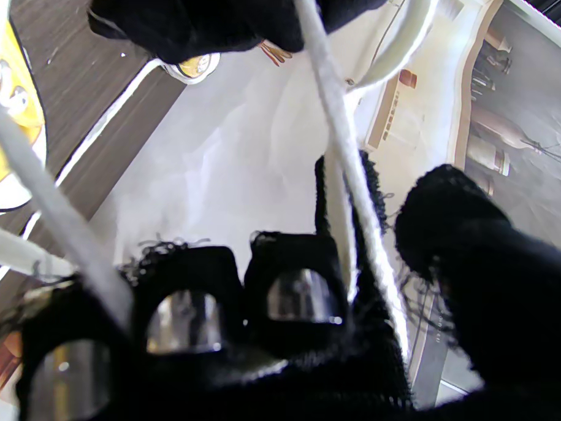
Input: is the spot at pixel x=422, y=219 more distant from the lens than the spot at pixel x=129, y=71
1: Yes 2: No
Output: 2
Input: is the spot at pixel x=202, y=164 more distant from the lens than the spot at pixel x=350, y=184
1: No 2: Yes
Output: 2
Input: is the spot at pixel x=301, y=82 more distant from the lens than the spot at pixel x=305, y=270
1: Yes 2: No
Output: 1
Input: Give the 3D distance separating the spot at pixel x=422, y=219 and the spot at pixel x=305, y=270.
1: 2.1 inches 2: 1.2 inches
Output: 2
